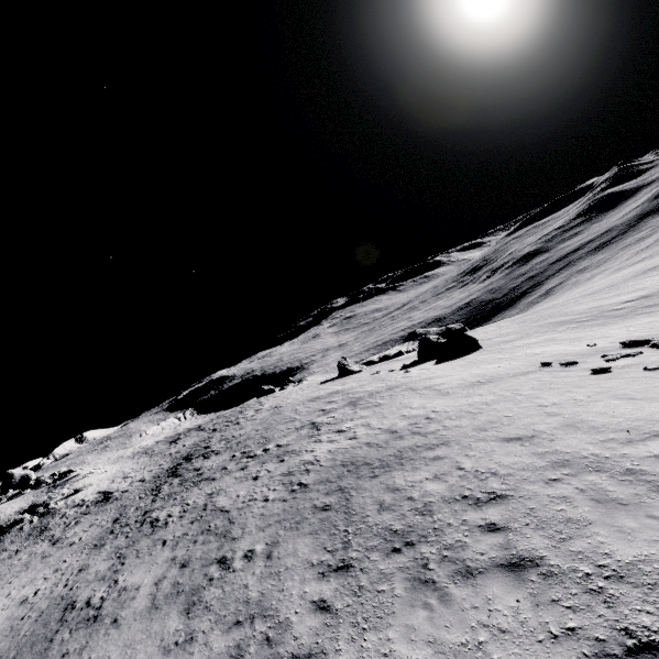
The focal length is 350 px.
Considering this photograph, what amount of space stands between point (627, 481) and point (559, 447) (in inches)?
86.9

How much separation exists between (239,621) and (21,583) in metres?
21.1

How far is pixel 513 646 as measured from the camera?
522 cm

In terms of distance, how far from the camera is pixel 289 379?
67139 millimetres

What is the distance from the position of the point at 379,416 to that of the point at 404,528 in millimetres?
10088

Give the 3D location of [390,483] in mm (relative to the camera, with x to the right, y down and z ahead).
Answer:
(1999, 5078, 11593)

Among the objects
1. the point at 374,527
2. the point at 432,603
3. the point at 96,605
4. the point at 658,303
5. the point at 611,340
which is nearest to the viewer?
the point at 432,603

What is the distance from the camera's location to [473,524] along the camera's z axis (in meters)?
8.09

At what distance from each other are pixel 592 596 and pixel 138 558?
1712 cm

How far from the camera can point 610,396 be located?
11788mm

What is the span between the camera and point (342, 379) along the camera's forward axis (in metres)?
41.3

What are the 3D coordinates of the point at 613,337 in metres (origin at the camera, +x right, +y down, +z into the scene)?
(18.68, 0.56, 22.76)

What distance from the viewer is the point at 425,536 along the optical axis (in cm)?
842

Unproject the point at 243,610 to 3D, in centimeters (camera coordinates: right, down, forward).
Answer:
(-211, 695, 885)

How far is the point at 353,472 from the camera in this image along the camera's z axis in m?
13.6

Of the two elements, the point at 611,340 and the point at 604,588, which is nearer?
the point at 604,588

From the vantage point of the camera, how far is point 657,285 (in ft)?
125

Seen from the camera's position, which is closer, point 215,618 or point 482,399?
point 215,618

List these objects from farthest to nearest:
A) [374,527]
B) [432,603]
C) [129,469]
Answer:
1. [129,469]
2. [374,527]
3. [432,603]

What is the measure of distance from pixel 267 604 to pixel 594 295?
2160 inches

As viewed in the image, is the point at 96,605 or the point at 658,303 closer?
the point at 96,605

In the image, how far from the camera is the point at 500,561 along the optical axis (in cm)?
678

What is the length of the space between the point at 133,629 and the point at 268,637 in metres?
5.58
